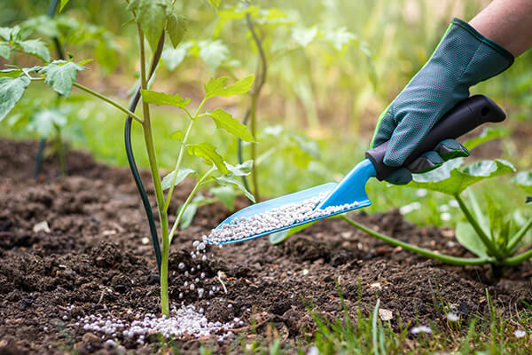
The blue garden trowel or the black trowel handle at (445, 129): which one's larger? The blue garden trowel
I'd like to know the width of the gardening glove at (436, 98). 90 mm
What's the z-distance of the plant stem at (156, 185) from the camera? 637 mm
